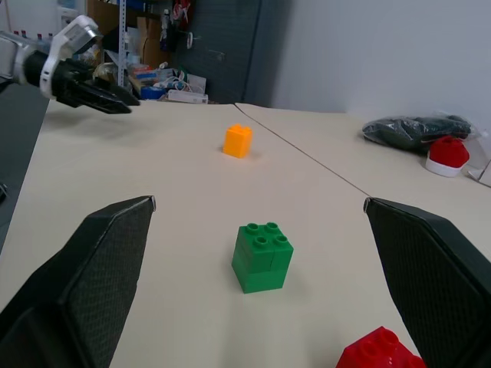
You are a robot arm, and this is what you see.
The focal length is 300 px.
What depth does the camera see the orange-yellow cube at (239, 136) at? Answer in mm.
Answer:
Approximately 430 millimetres.
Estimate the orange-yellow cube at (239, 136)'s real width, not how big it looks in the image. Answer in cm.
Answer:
3.7 centimetres or so.
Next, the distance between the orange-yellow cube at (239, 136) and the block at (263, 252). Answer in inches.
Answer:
About 10.1 inches apart.
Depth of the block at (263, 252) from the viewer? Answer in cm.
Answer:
The block at (263, 252) sits about 19.9 centimetres away.
